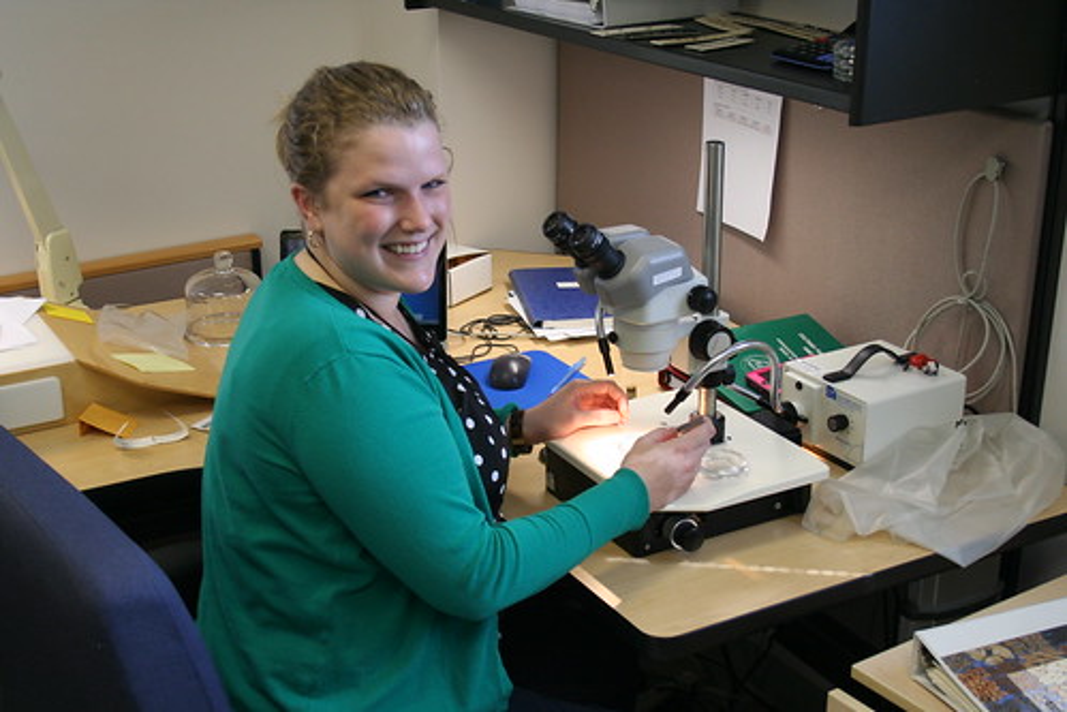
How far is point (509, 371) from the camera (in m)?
1.941
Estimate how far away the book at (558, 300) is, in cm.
227.5
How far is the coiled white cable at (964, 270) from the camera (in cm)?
170.5
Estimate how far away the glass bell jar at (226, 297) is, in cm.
220.7
